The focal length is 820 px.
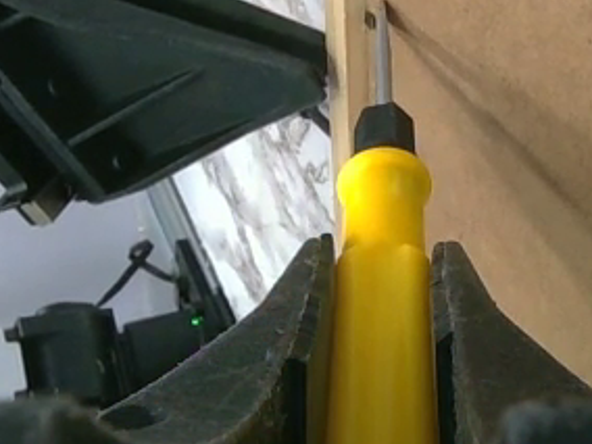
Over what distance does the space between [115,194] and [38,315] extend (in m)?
0.38

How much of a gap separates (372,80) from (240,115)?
4.2 cm

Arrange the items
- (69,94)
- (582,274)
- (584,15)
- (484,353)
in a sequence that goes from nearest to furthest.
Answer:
(484,353) → (584,15) → (582,274) → (69,94)

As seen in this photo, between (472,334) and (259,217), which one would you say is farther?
(259,217)

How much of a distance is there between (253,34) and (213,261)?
0.41m

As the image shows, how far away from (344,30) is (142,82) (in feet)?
0.21

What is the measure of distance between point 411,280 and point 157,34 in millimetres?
135

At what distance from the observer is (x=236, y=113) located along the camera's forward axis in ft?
0.82

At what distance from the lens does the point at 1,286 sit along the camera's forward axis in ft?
3.07

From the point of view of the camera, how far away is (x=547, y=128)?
156 millimetres

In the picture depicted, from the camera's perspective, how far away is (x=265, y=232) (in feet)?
1.62

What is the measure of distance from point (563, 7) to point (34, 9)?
153 mm

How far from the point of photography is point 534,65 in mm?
154

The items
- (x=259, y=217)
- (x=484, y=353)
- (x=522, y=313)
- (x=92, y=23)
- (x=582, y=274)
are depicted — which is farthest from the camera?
(x=259, y=217)

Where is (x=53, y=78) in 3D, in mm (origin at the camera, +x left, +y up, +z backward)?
(72, 44, -255)

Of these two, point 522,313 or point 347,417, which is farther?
point 522,313

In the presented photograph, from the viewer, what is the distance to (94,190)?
10.51 inches

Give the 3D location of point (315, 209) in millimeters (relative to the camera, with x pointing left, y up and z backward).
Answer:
(-10, 6, -402)

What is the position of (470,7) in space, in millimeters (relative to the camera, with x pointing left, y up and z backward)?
(-37, 46, -171)

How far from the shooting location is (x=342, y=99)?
0.25m

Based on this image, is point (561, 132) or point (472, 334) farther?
point (561, 132)

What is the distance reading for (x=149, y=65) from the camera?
0.814ft

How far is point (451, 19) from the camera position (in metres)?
0.18
